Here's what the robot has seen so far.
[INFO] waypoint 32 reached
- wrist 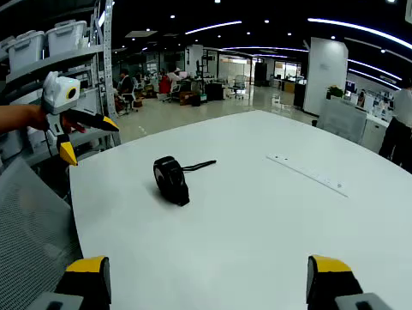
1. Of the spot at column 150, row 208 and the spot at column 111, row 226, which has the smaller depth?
spot at column 111, row 226
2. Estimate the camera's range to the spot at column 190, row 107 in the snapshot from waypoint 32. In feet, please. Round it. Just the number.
15
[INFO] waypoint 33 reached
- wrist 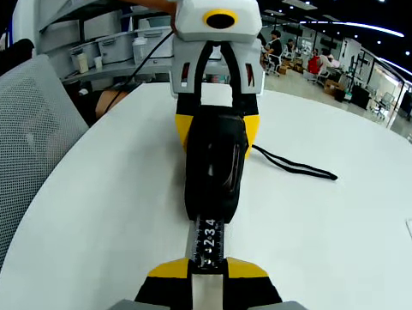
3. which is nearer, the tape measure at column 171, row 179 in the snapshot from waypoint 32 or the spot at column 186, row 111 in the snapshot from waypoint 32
tape measure at column 171, row 179 in the snapshot from waypoint 32
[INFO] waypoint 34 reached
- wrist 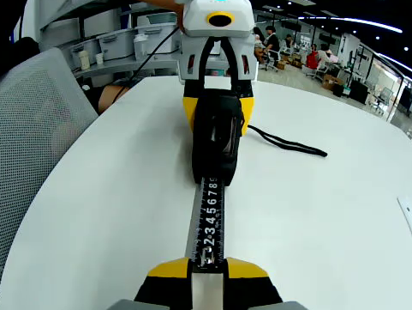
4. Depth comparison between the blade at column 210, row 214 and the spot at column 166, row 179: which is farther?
spot at column 166, row 179
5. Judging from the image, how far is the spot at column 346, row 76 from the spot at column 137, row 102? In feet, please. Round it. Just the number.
17
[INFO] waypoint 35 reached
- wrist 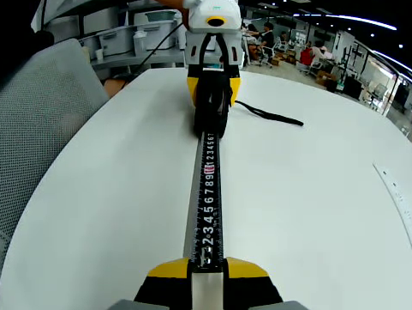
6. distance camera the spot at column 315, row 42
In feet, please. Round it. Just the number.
14
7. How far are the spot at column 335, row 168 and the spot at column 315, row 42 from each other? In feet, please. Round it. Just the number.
22
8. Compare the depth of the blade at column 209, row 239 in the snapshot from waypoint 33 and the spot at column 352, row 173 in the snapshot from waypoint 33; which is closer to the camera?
blade at column 209, row 239 in the snapshot from waypoint 33
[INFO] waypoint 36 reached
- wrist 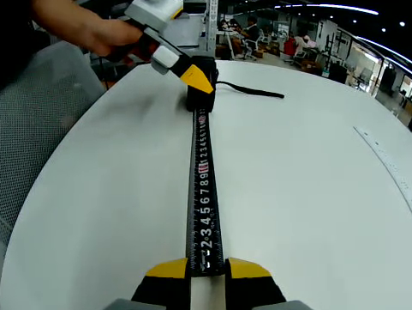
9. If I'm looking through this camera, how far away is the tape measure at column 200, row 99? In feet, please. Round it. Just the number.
1
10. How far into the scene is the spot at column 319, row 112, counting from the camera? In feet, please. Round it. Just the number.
1
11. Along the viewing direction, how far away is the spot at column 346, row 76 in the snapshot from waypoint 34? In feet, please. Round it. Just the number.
11
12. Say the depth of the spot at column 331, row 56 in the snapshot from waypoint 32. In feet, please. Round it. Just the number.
13
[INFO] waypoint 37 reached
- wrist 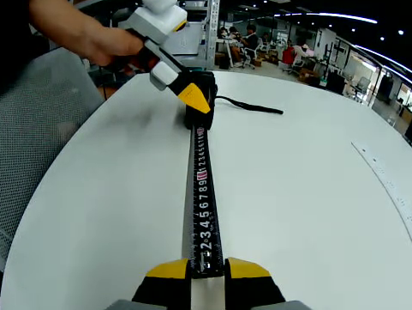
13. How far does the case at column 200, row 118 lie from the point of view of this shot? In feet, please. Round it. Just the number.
1
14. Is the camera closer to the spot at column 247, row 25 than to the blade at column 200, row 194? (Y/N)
N.
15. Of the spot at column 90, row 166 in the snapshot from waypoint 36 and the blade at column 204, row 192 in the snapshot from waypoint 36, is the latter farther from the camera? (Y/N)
N.
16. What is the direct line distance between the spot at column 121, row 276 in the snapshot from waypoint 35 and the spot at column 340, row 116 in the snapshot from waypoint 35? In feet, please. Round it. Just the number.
2
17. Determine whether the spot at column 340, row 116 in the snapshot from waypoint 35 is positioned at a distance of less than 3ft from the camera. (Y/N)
Y.
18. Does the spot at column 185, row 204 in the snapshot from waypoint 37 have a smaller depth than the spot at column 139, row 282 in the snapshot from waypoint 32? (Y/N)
Y.
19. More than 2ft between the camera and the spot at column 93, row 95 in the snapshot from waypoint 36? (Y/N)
N.
